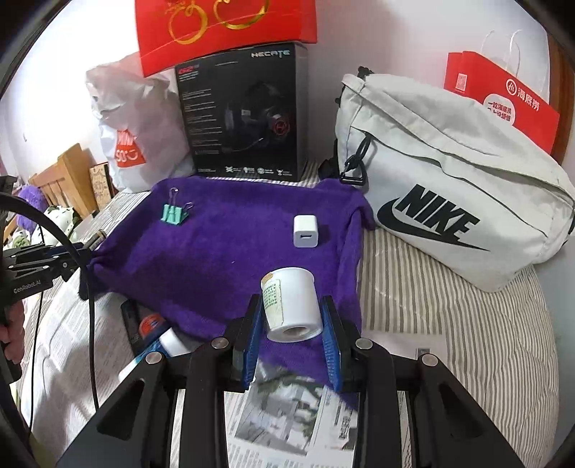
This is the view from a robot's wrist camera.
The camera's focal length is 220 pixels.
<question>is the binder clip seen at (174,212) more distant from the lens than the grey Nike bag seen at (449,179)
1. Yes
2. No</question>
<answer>1. Yes</answer>
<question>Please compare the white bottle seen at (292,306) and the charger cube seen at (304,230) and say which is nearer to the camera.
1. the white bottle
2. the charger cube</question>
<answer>1. the white bottle</answer>
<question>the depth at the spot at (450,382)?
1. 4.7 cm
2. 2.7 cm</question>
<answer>1. 4.7 cm</answer>
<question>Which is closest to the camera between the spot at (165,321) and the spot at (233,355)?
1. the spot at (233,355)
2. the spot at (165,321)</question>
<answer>1. the spot at (233,355)</answer>
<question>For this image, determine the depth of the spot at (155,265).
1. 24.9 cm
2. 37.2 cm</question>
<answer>1. 24.9 cm</answer>
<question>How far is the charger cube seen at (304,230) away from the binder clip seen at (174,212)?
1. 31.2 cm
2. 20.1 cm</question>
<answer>2. 20.1 cm</answer>
